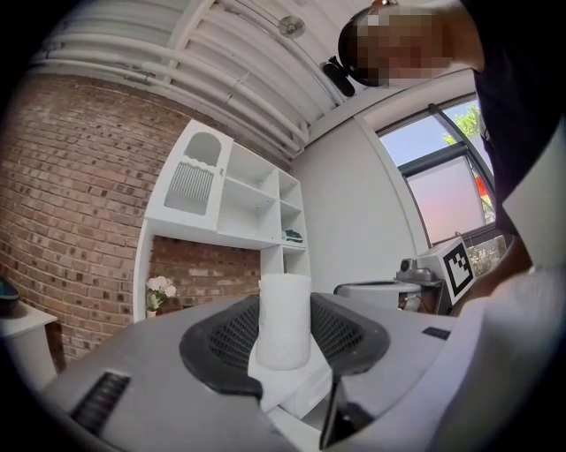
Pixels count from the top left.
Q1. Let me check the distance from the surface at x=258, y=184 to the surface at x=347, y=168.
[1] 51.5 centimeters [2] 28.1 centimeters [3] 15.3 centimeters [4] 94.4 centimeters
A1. 4

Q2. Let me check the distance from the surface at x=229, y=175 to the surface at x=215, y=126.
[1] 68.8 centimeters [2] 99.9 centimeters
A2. 1

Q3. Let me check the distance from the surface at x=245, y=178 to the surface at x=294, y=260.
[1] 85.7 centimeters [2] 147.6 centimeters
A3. 1

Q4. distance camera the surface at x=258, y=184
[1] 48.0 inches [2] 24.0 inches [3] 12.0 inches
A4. 1

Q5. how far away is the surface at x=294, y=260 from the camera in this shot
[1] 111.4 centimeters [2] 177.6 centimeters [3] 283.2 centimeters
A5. 1

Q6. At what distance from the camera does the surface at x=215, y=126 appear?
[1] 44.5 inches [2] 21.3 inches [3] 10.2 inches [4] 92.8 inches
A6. 1

